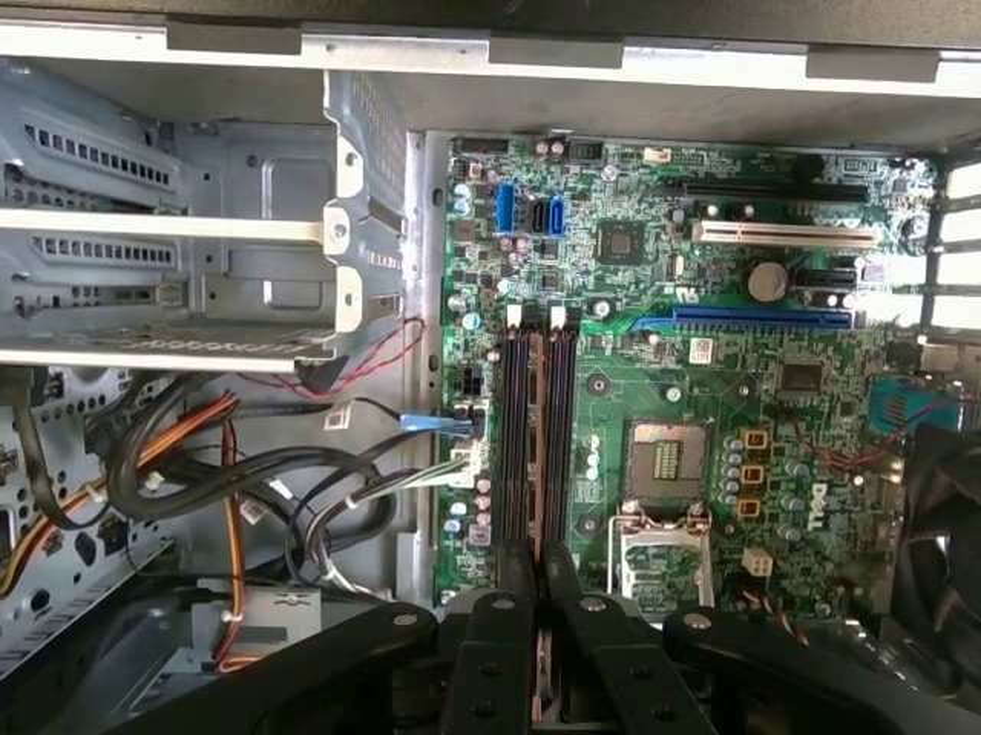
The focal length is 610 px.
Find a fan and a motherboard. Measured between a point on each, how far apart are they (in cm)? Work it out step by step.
Fan: pixel (938, 562), depth ≈ 25.0 cm
Motherboard: pixel (676, 317), depth ≈ 30.3 cm
Offset in the image plane ≈ 14.2 cm
Depth offset = 30.3 - 25.0 = 5.3 cm
Distance = √(offset in the image plane² + depth offset²) = √(14.2² + 5.3²) = 15.2 cm
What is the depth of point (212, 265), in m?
0.310
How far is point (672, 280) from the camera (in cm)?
30.1
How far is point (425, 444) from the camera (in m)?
0.315
